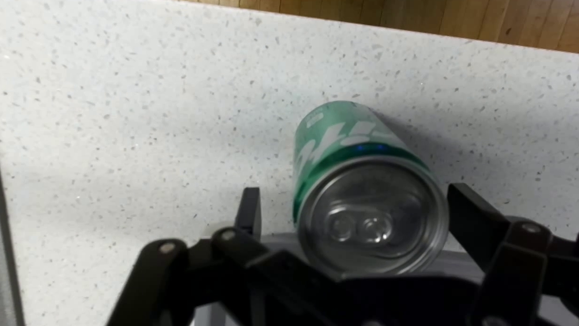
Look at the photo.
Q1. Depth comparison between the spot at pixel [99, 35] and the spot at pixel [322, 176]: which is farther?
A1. Of the spot at pixel [99, 35] and the spot at pixel [322, 176], the one farther from the camera is the spot at pixel [99, 35].

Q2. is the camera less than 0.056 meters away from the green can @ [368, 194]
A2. no

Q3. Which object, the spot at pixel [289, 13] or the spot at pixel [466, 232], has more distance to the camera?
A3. Depth comparison of the spot at pixel [289, 13] and the spot at pixel [466, 232]: the farther is the spot at pixel [289, 13].

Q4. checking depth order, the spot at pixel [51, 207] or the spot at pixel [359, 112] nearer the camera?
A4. Depth-wise, of the spot at pixel [51, 207] and the spot at pixel [359, 112], the nearer is the spot at pixel [359, 112].

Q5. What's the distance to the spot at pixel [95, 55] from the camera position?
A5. From where the picture was taken, the spot at pixel [95, 55] is about 0.205 meters away.

